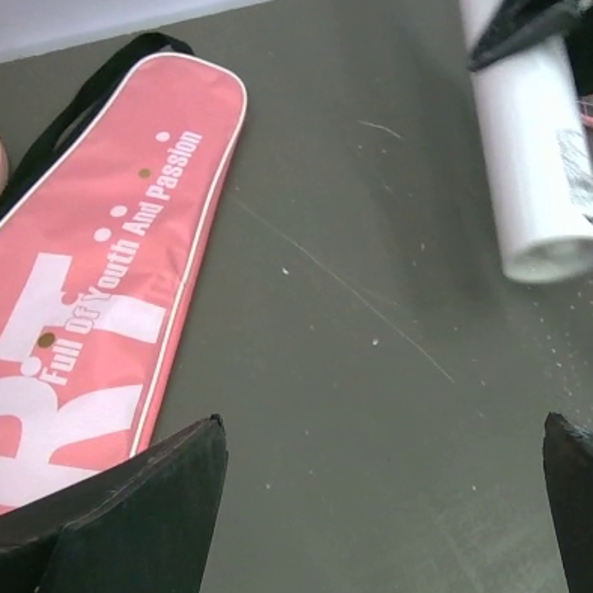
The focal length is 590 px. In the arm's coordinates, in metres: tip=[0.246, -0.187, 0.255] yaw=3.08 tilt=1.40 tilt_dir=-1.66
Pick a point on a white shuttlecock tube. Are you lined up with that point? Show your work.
White shuttlecock tube: at (548, 218)
Spot straight below the gripper: (329, 583)
Error right in the picture ≈ 0.114 m
Error up in the picture ≈ 0.190 m
Picture right, in the arm's axes = (cos(yaw), sin(yaw)) = (cos(3.08), sin(3.08)) = (-0.998, 0.062)
Picture up, in the arm's axes = (-sin(yaw), cos(yaw)) = (-0.062, -0.998)
Move = error right * picture right + error up * picture up = 0.114 * (-0.998, 0.062) + 0.190 * (-0.062, -0.998) = (-0.126, -0.183) m
New position = tip + move = (0.246, -0.187) + (-0.126, -0.183) = (0.120, -0.370) m
Distance to move = sqrt((-0.126)^2 + (-0.183)^2) = 0.222 m
Lined up (within 0.02 m)? 0.222 >= 0.02, so no
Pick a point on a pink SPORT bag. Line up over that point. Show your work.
Pink SPORT bag: at (33, 346)
Spot straight below the gripper: (329, 583)
Error right in the picture ≈ -0.199 m
Error up in the picture ≈ 0.133 m
Picture right, in the arm's axes = (cos(yaw), sin(yaw)) = (cos(3.08), sin(3.08)) = (-0.998, 0.062)
Picture up, in the arm's axes = (-sin(yaw), cos(yaw)) = (-0.062, -0.998)
Move = error right * picture right + error up * picture up = -0.199 * (-0.998, 0.062) + 0.133 * (-0.062, -0.998) = (0.190, -0.145) m
New position = tip + move = (0.246, -0.187) + (0.190, -0.145) = (0.436, -0.332) m
Distance to move = sqrt(0.190^2 + (-0.145)^2) = 0.239 m
Already lined up (within 0.02 m)? 0.239 >= 0.02, so no
